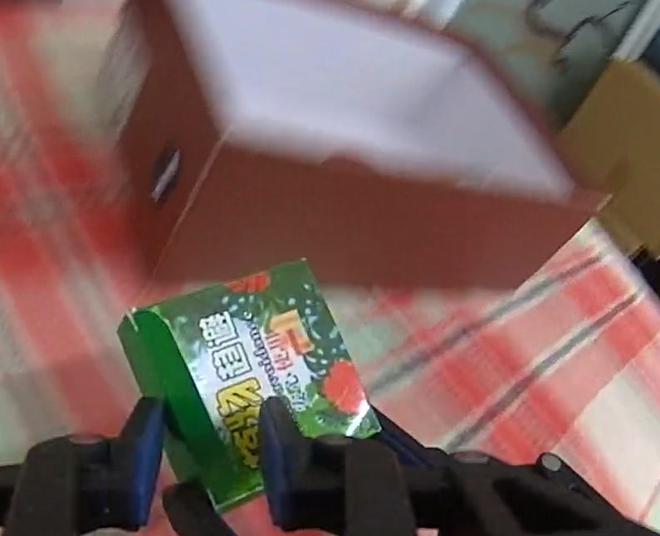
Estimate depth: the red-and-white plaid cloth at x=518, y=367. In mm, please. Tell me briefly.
The estimated depth of the red-and-white plaid cloth at x=518, y=367 from the camera is 358 mm.
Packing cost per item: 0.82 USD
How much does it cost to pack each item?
Packing each item costs 0.82 USD.
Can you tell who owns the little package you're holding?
No, I can't tell who owns it from this photo.
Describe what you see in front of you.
My black gripper is around a small green box with Chinese characters and red and yellow details on it. Just beyond it is a larger open reddish-brown box with a white interior, resting on a red and white plaid cloth. Part of a tan box is visible at the right edge.
